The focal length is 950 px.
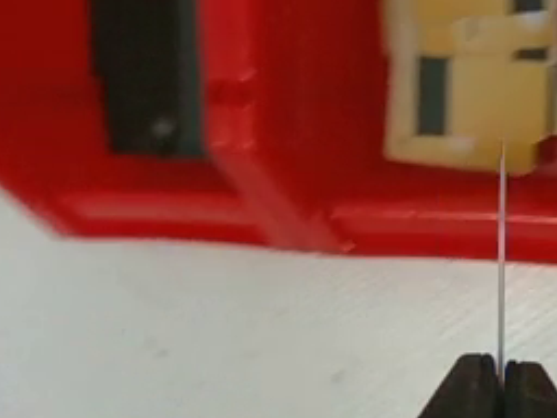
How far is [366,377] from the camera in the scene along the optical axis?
37.4cm

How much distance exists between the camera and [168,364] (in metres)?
0.43

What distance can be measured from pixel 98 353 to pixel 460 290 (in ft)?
0.58

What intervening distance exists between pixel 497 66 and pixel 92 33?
16.9 centimetres

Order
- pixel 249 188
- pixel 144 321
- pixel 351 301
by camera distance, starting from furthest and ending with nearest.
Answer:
pixel 144 321
pixel 351 301
pixel 249 188

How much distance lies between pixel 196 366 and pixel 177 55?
0.13 metres

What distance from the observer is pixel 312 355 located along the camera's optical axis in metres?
0.39

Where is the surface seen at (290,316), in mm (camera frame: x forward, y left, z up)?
(390, -6, -44)

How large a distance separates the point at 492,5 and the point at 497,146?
46 mm

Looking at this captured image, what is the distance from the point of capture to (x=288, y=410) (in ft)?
1.30

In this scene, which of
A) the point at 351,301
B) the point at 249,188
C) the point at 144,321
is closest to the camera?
the point at 249,188

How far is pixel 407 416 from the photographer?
366mm

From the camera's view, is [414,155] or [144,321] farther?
[144,321]

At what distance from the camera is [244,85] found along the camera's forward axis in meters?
0.29

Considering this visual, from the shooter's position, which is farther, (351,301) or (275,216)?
(351,301)

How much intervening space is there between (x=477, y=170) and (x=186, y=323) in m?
0.16

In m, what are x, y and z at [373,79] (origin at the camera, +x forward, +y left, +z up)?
(0.332, -0.034, 0.045)

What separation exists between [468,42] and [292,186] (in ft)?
0.25

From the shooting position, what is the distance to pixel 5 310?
0.47 metres

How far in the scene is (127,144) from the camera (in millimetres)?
396

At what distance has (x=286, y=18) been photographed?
0.30 metres

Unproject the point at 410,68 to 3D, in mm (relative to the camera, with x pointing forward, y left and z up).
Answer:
(324, -45, 48)
